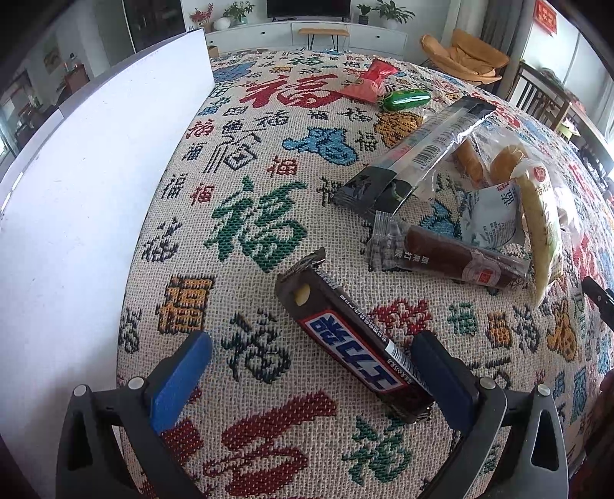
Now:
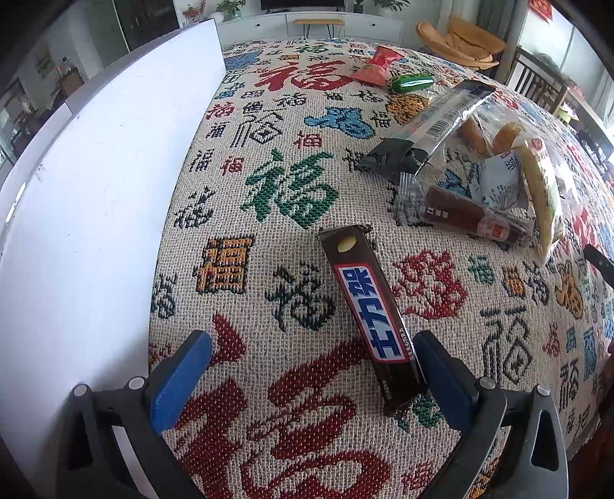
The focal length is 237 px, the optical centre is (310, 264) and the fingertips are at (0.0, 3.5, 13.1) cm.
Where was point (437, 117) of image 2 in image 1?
[427, 141]
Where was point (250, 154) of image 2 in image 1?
[221, 181]
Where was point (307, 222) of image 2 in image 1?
[269, 265]
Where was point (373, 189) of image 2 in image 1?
[347, 227]
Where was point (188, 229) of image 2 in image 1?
[154, 263]
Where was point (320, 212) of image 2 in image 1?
[284, 254]
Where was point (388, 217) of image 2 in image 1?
[360, 260]
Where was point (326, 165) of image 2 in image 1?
[298, 197]
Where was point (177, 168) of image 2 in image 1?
[149, 194]
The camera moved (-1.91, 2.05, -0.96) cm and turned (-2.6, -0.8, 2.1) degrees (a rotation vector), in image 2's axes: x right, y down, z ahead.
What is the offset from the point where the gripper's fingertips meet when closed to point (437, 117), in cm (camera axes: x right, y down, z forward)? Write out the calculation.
Match in image 1: (427, 141)
Lens distortion: too large to triangulate
Estimated depth ≈ 14.5 cm
Right of the camera ≈ 10.3 cm
Down from the camera ≈ -12.0 cm
From the fingertips = (right, down, depth) - fingertips = (10.3, -12.0, 14.5) - (0.0, 3.5, 13.1) = (10.3, -15.5, 1.4) cm
If I closed now, would that point be between the fingertips? no
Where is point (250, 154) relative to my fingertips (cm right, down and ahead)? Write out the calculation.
Match in image 1: (221, 181)
Lens distortion: too large to triangulate
Estimated depth ≈ 16.6 cm
Right of the camera ≈ -4.7 cm
Down from the camera ≈ -8.6 cm
From the fingertips = (right, down, depth) - fingertips = (-4.7, -8.6, 16.6) - (0.0, 3.5, 13.1) = (-4.7, -12.1, 3.5) cm
If I closed now, would that point be between the fingertips? no
